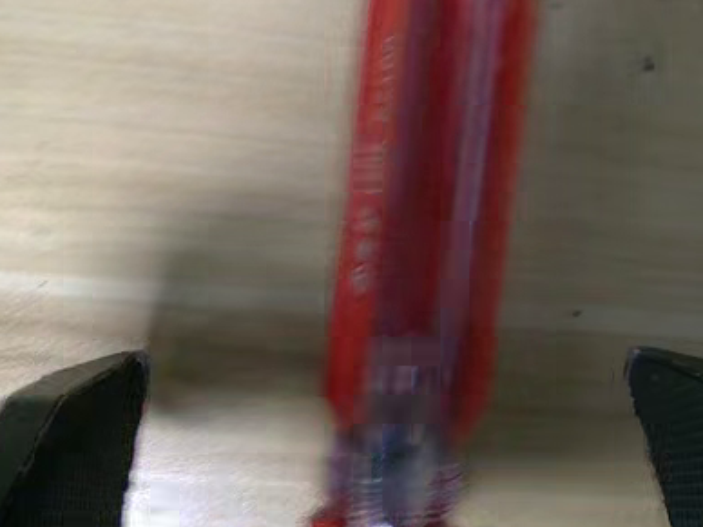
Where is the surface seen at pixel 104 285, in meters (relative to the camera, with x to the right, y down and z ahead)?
(-0.037, 0.003, 0.104)

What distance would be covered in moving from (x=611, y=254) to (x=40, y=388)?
8.3 cm

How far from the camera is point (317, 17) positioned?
0.107 meters

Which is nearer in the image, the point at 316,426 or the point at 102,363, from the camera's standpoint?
the point at 102,363

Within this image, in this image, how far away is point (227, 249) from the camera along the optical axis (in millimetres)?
105

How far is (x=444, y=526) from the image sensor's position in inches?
3.77

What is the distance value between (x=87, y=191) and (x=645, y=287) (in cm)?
8.5

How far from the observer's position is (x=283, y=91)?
4.20 inches

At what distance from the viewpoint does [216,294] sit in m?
0.105

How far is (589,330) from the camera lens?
109 mm

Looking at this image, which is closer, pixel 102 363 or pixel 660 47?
pixel 102 363

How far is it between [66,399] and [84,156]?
0.044m

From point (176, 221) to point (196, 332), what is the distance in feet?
0.054

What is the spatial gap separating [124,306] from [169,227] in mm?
14

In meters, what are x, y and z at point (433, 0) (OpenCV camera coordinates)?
(0.010, -0.034, 0.094)

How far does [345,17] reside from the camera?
107 mm

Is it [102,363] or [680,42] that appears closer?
[102,363]

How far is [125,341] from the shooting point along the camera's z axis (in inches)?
4.10

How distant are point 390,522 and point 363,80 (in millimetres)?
60

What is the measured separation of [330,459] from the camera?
101 millimetres

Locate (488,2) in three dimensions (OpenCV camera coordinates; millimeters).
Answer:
(17, -33, 94)
